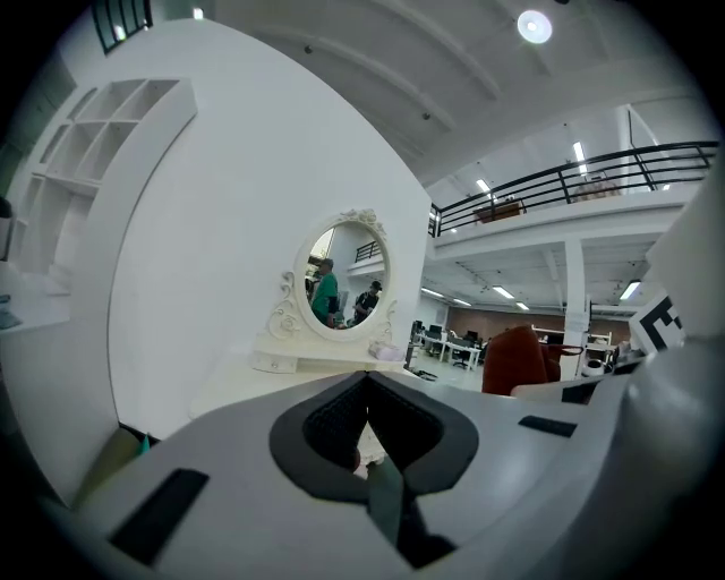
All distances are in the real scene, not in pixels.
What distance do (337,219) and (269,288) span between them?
450mm

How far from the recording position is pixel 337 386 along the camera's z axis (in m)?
0.086

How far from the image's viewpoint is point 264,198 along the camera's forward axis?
2.088ft

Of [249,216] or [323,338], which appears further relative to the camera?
[323,338]

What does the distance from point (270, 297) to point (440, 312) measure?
5.277 metres

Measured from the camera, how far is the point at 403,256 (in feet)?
3.366

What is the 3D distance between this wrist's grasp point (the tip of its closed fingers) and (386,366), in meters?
0.797

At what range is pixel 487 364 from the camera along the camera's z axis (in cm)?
15.3

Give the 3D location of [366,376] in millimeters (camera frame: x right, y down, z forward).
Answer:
(1, 57, 101)

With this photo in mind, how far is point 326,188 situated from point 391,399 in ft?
2.980

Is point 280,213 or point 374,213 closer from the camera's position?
point 280,213

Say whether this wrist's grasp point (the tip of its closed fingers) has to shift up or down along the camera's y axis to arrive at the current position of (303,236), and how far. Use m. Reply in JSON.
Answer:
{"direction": "up", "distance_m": 0.283}

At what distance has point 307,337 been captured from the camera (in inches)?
29.16

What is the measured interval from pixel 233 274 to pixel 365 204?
0.728 meters

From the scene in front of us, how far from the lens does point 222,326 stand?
56.6 cm

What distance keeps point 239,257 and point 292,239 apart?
0.775 ft

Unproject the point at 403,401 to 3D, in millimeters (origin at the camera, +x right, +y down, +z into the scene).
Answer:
(19, 54, 71)

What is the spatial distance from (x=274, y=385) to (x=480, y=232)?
3.310 meters

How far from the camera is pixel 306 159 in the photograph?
2.354 feet

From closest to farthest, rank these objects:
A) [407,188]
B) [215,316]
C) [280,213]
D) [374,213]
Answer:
[215,316]
[280,213]
[374,213]
[407,188]

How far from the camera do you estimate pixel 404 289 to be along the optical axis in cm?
102.7

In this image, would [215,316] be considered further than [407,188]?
No

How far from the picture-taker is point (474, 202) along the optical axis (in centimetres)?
295.4

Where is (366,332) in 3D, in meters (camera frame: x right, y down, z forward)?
(0.010, 0.236, 0.874)

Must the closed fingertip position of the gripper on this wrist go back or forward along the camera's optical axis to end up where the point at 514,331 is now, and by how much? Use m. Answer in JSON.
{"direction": "forward", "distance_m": 0.032}

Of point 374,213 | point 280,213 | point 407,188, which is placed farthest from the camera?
point 407,188

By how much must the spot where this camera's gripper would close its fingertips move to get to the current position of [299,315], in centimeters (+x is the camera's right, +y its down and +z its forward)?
(-29.4, 7.0, 61.1)
